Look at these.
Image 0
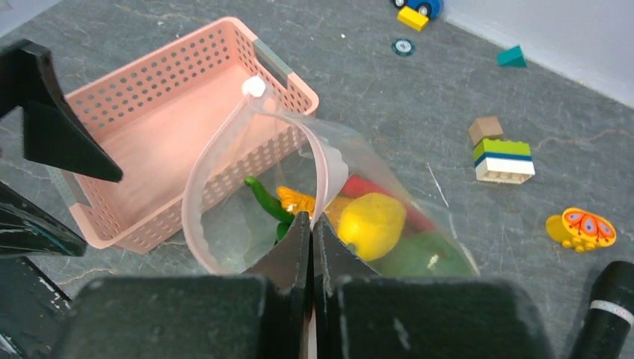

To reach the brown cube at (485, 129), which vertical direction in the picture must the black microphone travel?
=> Up.
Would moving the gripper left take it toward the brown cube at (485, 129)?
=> Nope.
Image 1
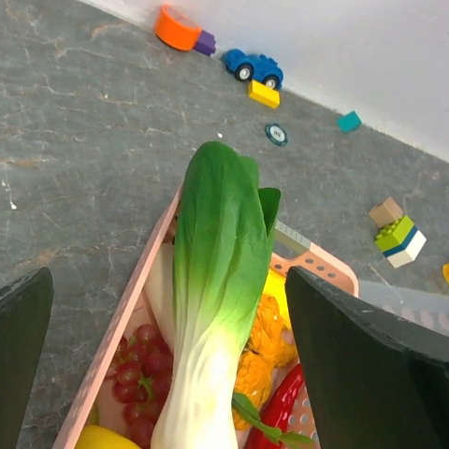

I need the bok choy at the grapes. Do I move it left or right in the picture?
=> Left.
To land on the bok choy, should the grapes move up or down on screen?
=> Up.
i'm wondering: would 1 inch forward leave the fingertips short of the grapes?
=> Yep.
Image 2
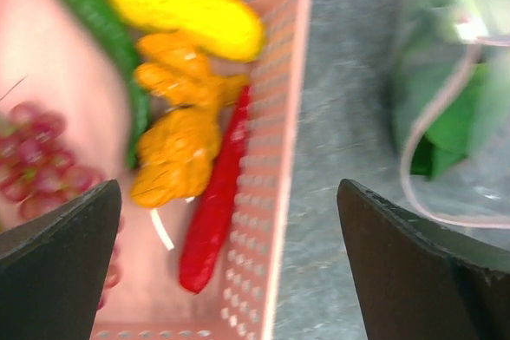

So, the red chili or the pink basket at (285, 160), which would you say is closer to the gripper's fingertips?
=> The pink basket.
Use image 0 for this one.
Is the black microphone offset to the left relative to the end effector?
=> Nope.
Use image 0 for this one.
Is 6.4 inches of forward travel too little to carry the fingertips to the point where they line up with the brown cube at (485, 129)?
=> Yep.
